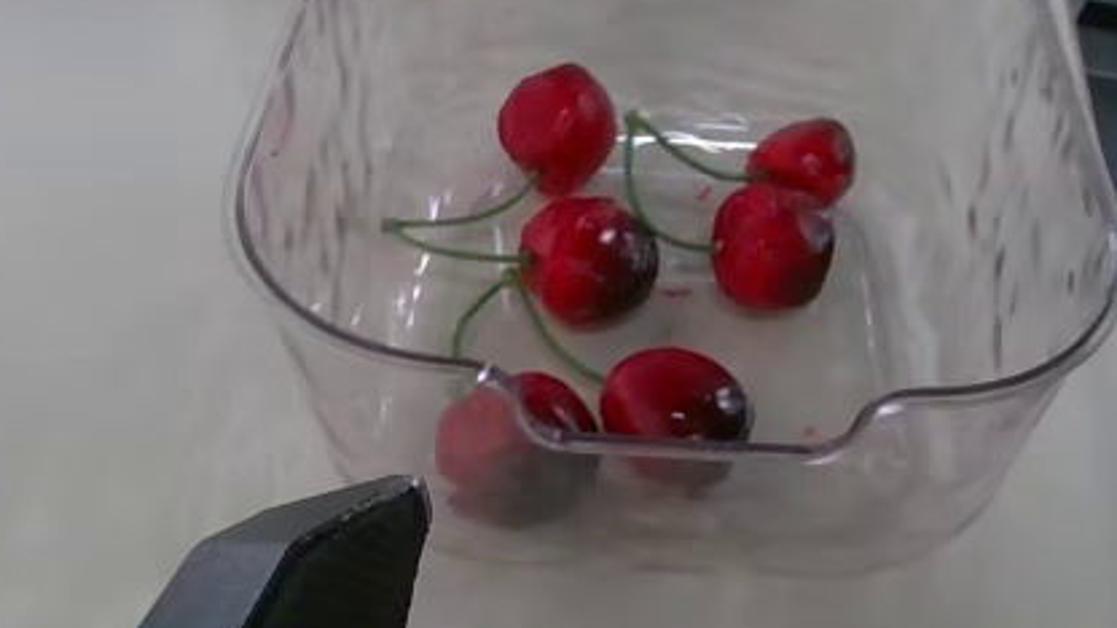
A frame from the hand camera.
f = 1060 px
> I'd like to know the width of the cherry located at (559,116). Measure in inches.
1.1 inches
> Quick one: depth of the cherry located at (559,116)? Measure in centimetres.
25.4 centimetres
